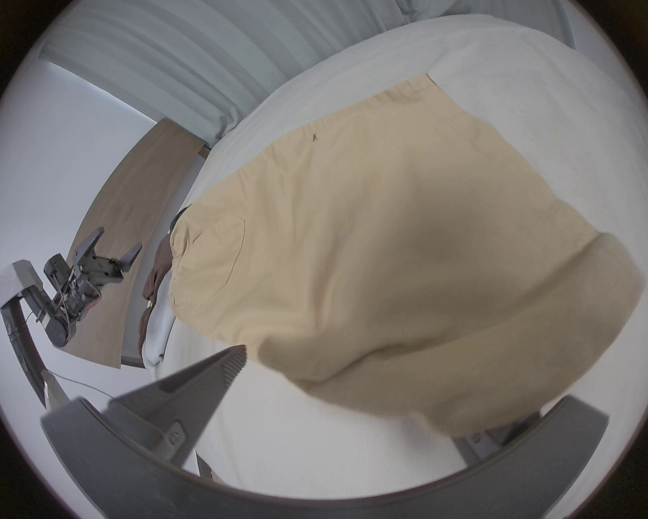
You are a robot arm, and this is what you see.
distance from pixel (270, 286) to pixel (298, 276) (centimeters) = 4
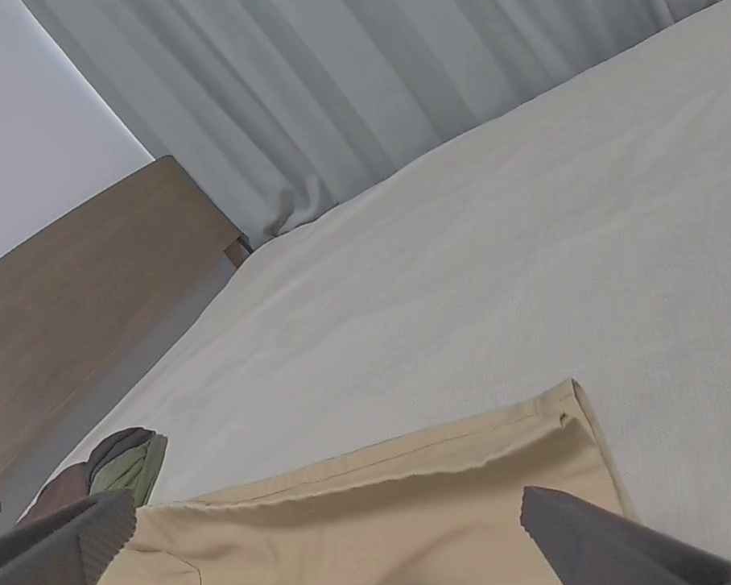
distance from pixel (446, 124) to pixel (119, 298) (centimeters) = 100
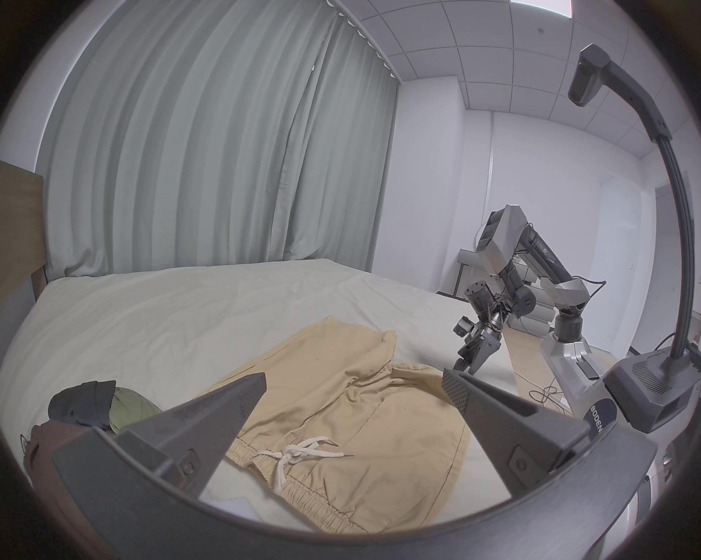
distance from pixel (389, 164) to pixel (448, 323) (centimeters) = 208
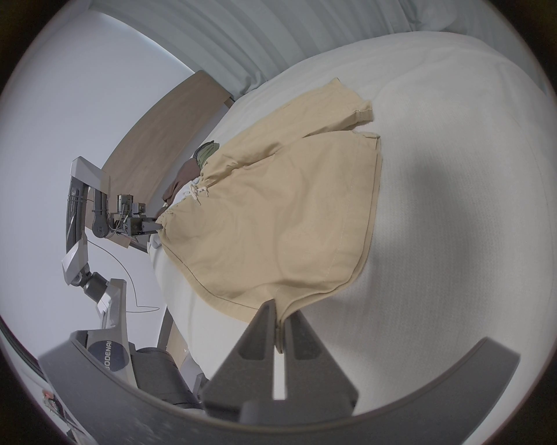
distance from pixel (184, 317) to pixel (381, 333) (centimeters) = 29
